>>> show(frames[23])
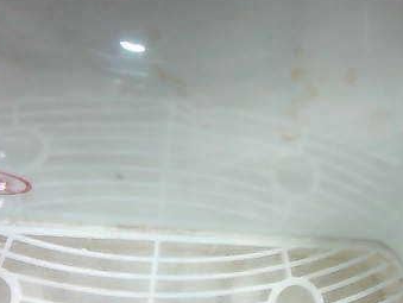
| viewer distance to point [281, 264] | 238 mm |
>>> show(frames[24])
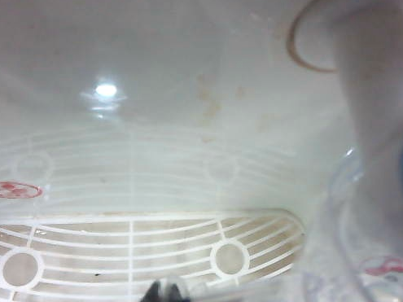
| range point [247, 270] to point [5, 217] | 149 mm |
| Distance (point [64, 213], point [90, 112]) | 129 mm |
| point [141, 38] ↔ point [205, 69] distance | 19 mm |
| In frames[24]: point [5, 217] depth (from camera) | 217 mm |
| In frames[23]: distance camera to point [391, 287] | 239 mm |
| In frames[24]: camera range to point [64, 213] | 221 mm |
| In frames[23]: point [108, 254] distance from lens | 232 mm |
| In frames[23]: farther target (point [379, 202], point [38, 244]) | point [38, 244] |
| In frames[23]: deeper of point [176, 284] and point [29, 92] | point [176, 284] |
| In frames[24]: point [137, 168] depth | 159 mm |
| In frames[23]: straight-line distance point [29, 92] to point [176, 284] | 130 mm |
